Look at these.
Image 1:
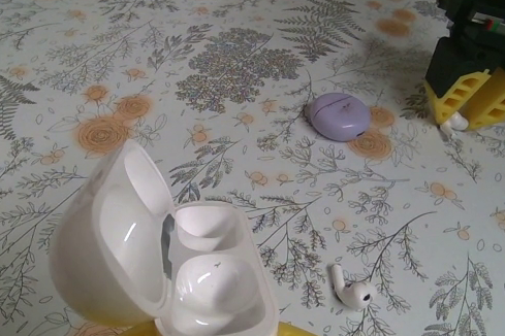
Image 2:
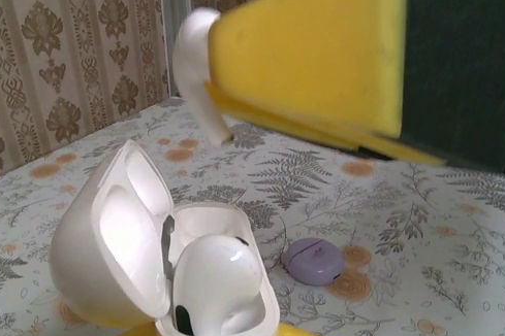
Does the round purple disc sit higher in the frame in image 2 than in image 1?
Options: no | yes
no
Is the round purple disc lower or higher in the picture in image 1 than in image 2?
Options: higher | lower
higher
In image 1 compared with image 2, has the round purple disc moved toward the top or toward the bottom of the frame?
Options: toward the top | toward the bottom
toward the top
